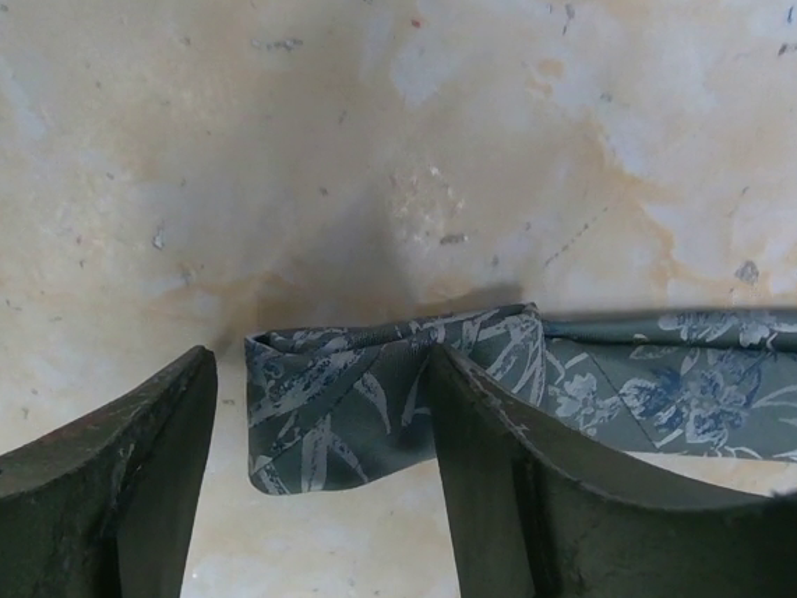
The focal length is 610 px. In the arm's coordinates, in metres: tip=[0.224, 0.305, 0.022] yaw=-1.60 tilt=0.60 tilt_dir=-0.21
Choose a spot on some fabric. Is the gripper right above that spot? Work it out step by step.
Fabric: pixel (792, 386)
Going straight down, the gripper lands at: (322, 358)
Error right in the image ~ 0.132 m
Error up in the image ~ -0.015 m
Image right, in the arm's axes = (cos(yaw), sin(yaw)) = (cos(-1.60), sin(-1.60)) = (-0.029, -1.000)
Image up, in the arm's axes = (-sin(yaw), cos(yaw)) = (1.000, -0.029)
Move = error right * image right + error up * image up = 0.132 * (-0.029, -1.000) + (-0.015) * (1.000, -0.029) = (-0.019, -0.132) m
Goal = tip + move = (0.224, 0.305) + (-0.019, -0.132) = (0.205, 0.173) m
Distance to move = sqrt((-0.019)**2 + (-0.132)**2) = 0.133 m
Lined up (within 0.02 m)? 0.133 >= 0.02, so no
